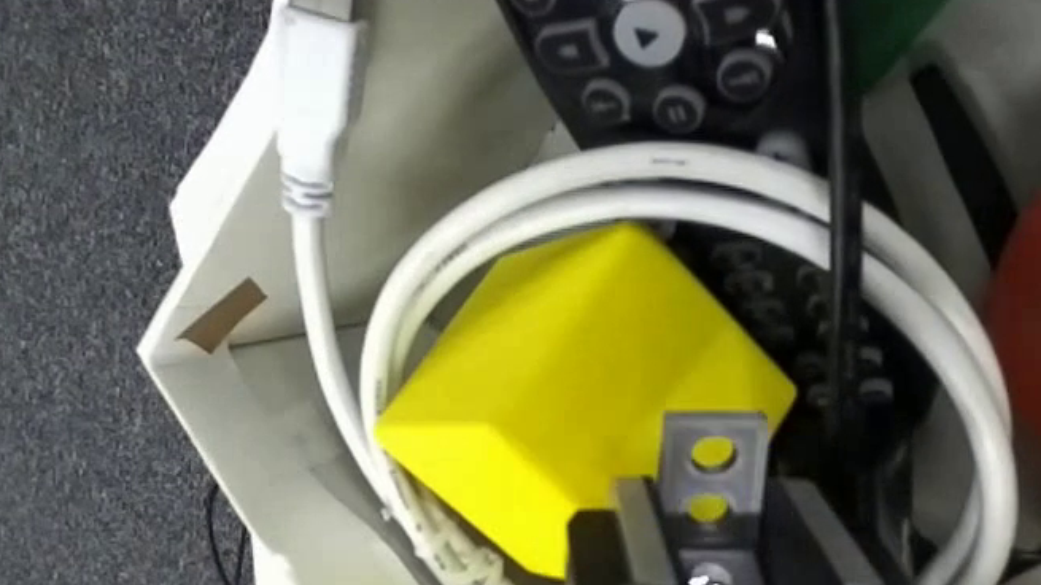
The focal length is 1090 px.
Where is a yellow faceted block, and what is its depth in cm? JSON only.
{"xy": [595, 345], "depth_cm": 18.4}
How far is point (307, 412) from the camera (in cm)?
25.7
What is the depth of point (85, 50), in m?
1.498
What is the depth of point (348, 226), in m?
0.245
